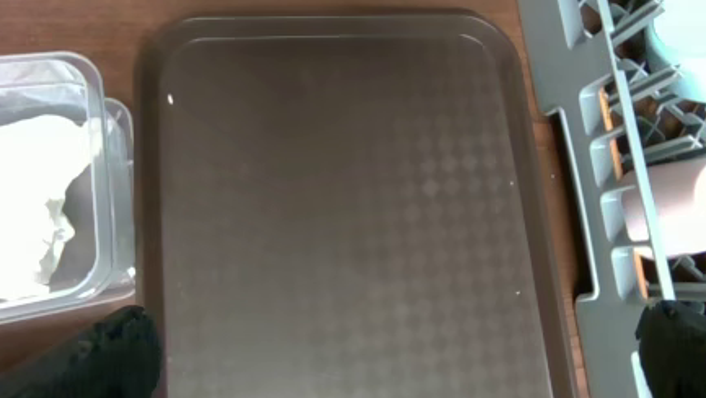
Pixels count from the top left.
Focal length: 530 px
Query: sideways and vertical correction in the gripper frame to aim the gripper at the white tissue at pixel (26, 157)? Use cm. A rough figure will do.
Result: You'd move 23 cm left and 8 cm down.
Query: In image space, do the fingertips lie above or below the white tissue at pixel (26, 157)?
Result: The fingertips appear below the white tissue at pixel (26, 157) in the frame.
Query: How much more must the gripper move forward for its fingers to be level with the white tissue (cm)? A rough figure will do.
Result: Something like 22 cm.
